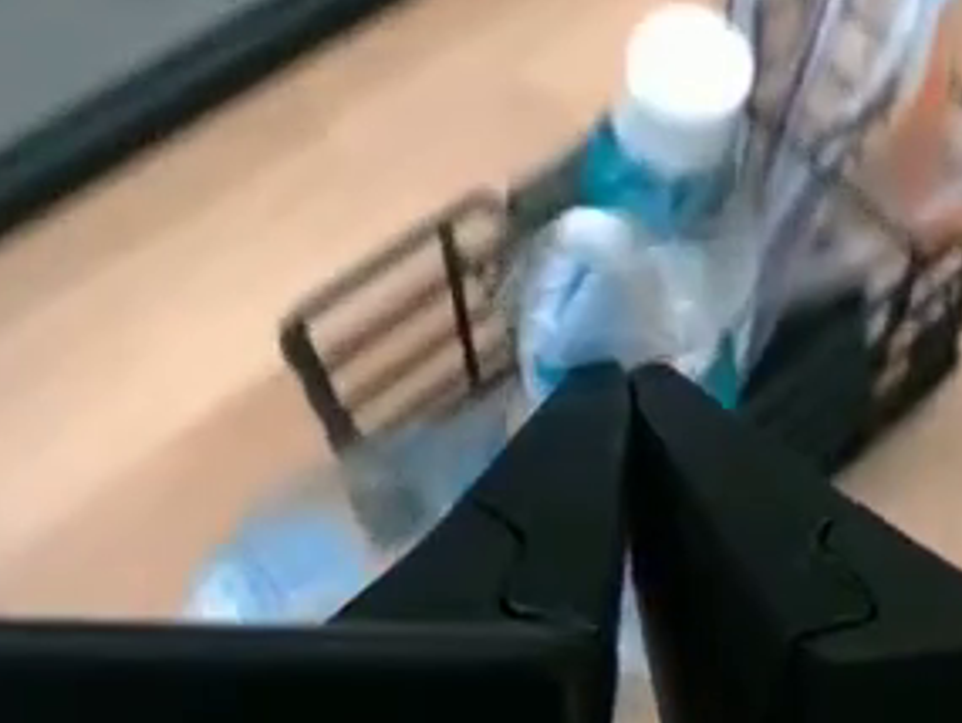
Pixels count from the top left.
What is the longest measurement of the white cap at pixel (x=690, y=55)?
The overall length of the white cap at pixel (x=690, y=55) works out to 0.031 m.

To grasp the white cap at pixel (x=690, y=55), what opening width is needed?
The physical width of the white cap at pixel (x=690, y=55) comes out to 0.022 m.

